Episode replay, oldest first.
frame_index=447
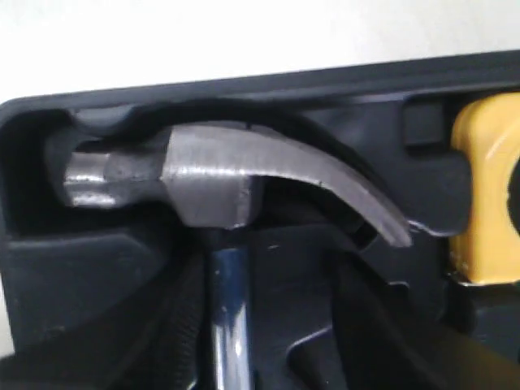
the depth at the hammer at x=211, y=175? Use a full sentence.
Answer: The picture puts the hammer at x=211, y=175 at a depth of 103 mm.
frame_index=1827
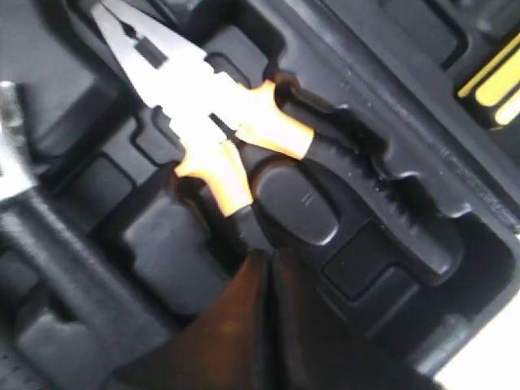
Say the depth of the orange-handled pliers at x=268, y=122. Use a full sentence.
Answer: The z-distance from the camera to the orange-handled pliers at x=268, y=122 is 134 mm.
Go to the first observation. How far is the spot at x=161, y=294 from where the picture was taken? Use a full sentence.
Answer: The spot at x=161, y=294 appears at a camera distance of 86 mm.
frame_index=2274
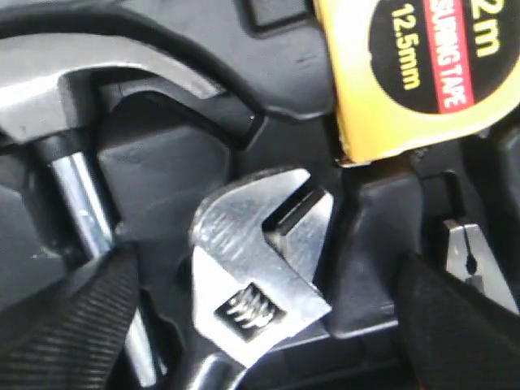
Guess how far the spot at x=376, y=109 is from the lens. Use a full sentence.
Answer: The camera's distance to the spot at x=376, y=109 comes out to 102 mm.
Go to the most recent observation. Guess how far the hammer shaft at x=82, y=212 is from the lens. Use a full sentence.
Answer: The distance between the lens and the hammer shaft at x=82, y=212 is 110 mm.
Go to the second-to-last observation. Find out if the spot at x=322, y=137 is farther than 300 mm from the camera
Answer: nope
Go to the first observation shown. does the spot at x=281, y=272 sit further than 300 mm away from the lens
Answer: nope
